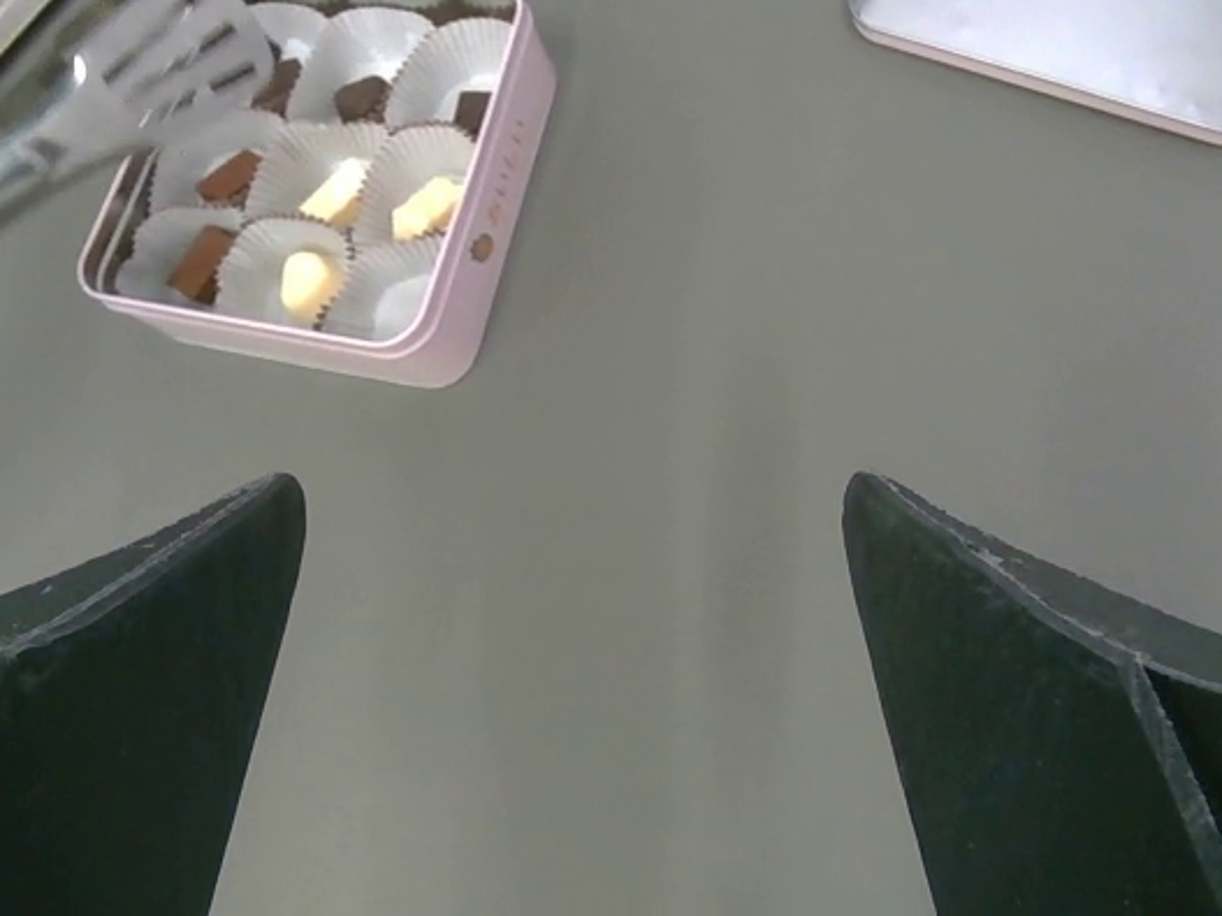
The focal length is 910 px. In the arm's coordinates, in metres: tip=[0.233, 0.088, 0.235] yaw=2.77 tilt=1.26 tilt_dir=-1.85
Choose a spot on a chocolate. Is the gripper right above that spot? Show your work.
Chocolate: pixel (193, 279)
Going straight down, the gripper lands at: (719, 625)
Gap right in the picture ≈ -0.244 m
Gap up in the picture ≈ 0.163 m
Picture right, in the arm's axes = (cos(yaw), sin(yaw)) = (cos(2.77), sin(2.77)) = (-0.932, 0.363)
Picture up, in the arm's axes = (-sin(yaw), cos(yaw)) = (-0.363, -0.932)
Move = gap right × picture right + gap up × picture up = -0.244 × (-0.932, 0.363) + 0.163 × (-0.363, -0.932) = (0.168, -0.240) m
New position = tip + move = (0.233, 0.088) + (0.168, -0.240) = (0.401, -0.152) m
Distance to move = √(0.168² + (-0.240)²) = 0.293 m
Lined up (within 0.02 m)? 0.293 ≥ 0.02, so no
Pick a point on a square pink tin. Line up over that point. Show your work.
Square pink tin: pixel (432, 353)
Going straight down, the gripper lands at: (719, 625)
Gap right in the picture ≈ -0.111 m
Gap up in the picture ≈ 0.108 m
Picture right, in the arm's axes = (cos(yaw), sin(yaw)) = (cos(2.77), sin(2.77)) = (-0.932, 0.363)
Picture up, in the arm's axes = (-sin(yaw), cos(yaw)) = (-0.363, -0.932)
Move = gap right × picture right + gap up × picture up = -0.111 × (-0.932, 0.363) + 0.108 × (-0.363, -0.932) = (0.064, -0.141) m
New position = tip + move = (0.233, 0.088) + (0.064, -0.141) = (0.297, -0.053) m
Distance to move = √(0.064² + (-0.141)²) = 0.155 m
Lined up before moving (within 0.02 m)? 0.155 ≥ 0.02, so no
